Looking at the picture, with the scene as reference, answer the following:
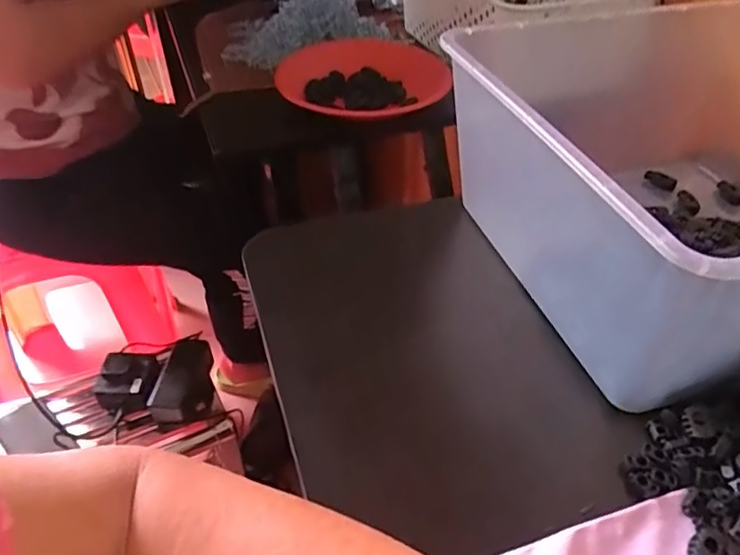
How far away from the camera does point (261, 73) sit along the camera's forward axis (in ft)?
2.466

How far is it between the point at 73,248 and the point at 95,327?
25.46 inches

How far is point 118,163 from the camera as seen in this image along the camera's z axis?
2.606 ft

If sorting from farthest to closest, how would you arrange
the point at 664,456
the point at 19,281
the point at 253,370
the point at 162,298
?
the point at 162,298 > the point at 253,370 > the point at 19,281 > the point at 664,456

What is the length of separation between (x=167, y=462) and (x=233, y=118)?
546 millimetres

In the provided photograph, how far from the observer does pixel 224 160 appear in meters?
0.777

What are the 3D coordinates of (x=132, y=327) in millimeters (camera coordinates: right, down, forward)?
(-611, 128, 1527)

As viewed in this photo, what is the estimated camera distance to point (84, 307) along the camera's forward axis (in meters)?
1.465

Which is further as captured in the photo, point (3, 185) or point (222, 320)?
point (222, 320)

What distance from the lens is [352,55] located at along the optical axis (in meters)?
0.752

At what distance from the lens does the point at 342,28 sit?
0.781m

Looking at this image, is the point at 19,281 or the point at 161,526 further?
the point at 19,281

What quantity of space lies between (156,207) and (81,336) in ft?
2.568

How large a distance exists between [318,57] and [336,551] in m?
0.627

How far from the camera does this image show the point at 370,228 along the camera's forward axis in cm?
51.7

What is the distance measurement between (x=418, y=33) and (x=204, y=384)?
0.604m

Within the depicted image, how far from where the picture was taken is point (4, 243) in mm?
907

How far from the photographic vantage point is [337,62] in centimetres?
73.8

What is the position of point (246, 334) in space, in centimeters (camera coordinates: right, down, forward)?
(-24.6, 11.4, 118.8)

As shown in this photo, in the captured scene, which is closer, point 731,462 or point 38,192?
point 731,462

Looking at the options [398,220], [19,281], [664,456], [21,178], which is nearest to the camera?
[664,456]

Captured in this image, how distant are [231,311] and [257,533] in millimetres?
888

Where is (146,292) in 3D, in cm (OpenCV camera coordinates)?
(-54.8, 3.6, 145.8)
